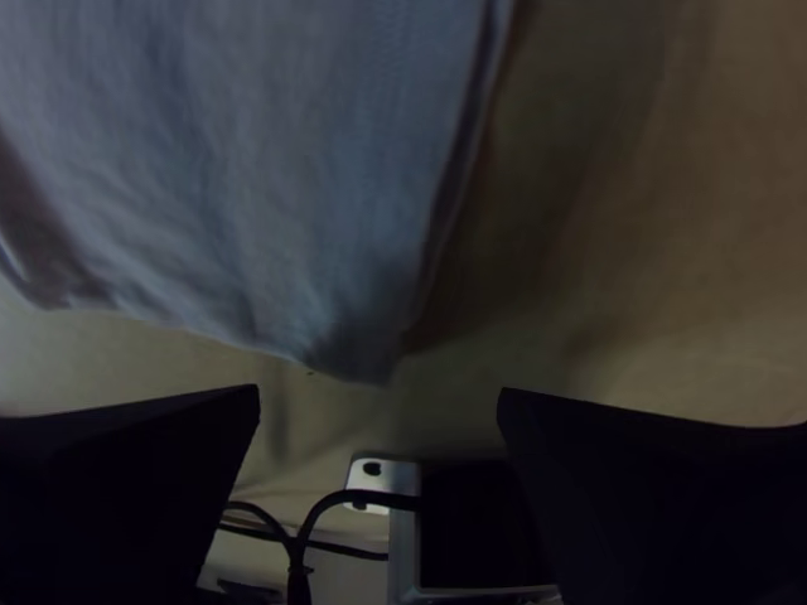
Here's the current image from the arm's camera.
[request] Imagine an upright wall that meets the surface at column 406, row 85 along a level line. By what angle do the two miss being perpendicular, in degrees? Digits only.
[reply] 1
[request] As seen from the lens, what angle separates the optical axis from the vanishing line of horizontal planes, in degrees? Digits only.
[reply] 50
